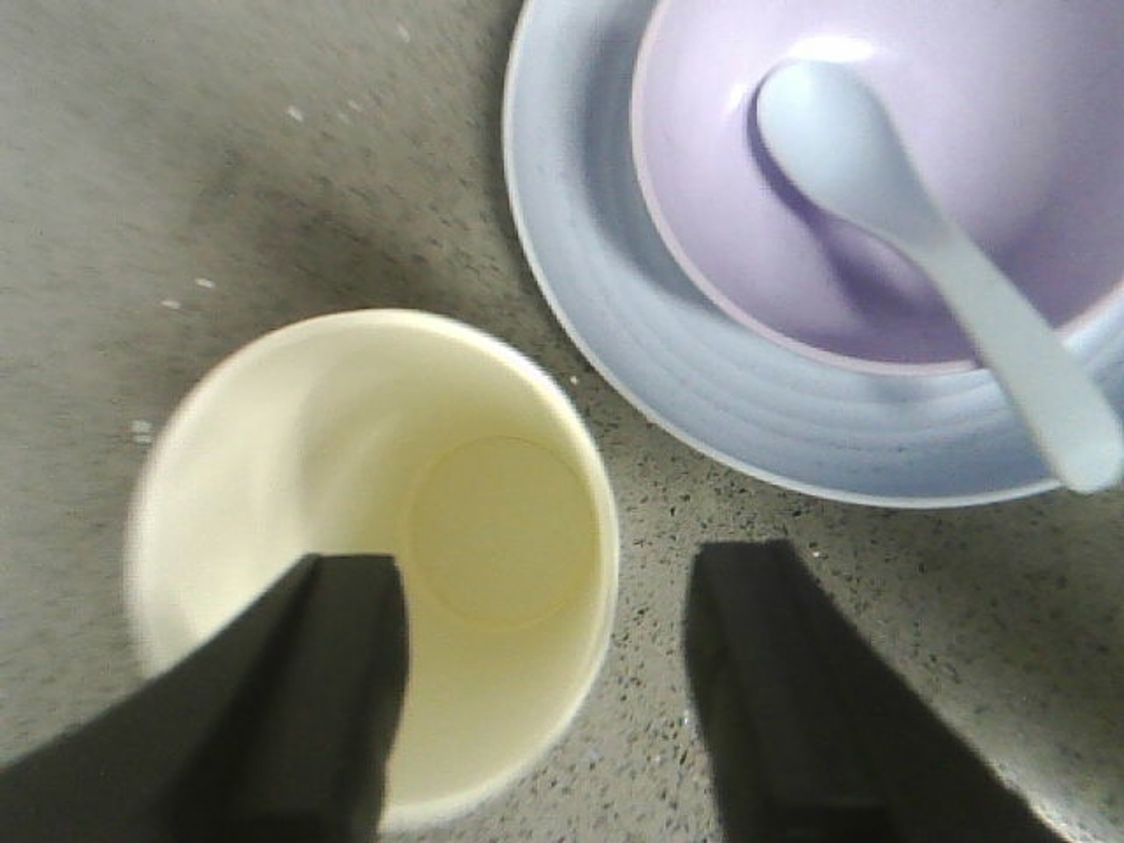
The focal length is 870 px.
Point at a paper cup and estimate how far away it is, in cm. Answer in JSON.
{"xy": [317, 457], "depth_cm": 20.4}
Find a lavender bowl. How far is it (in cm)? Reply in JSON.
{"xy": [738, 211], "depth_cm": 26.4}
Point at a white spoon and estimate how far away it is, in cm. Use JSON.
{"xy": [912, 194], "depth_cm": 24.4}
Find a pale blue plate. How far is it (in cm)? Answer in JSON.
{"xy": [598, 299], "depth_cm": 26.6}
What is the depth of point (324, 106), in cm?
30.7
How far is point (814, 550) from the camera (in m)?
0.266
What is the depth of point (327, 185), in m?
0.303
